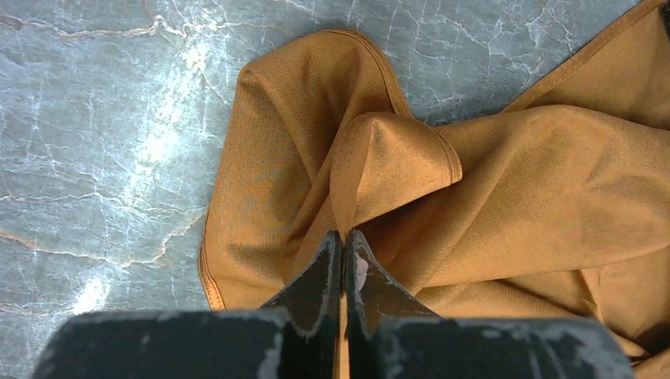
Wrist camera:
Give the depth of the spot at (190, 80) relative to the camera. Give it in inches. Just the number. 7.3
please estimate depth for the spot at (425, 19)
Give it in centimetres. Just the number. 19.4
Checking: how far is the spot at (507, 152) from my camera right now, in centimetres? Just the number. 20.1
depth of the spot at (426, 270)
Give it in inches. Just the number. 7.2
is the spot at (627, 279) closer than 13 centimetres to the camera no
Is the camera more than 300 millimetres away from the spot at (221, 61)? no
